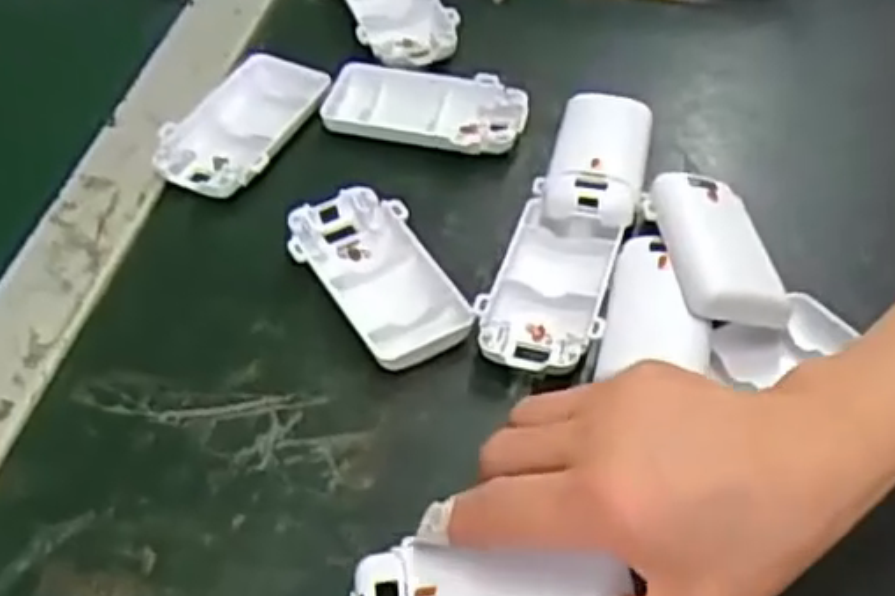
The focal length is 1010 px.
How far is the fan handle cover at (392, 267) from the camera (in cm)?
42.1
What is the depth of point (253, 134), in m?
0.467
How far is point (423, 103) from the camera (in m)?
0.478
